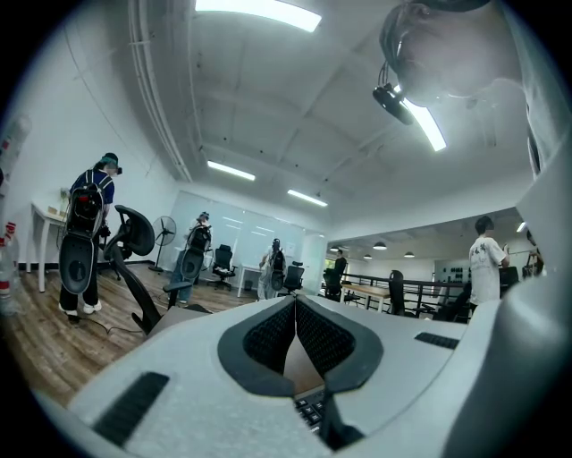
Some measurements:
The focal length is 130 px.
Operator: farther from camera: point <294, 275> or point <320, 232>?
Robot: point <320, 232>
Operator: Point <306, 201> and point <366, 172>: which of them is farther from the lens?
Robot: point <306, 201>
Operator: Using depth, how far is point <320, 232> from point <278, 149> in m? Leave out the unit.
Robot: 3.17
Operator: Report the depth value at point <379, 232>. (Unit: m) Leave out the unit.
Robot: 3.20
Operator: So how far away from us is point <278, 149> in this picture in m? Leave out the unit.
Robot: 3.22
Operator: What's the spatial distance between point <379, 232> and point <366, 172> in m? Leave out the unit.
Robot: 1.71
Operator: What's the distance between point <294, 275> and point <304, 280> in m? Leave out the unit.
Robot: 1.29
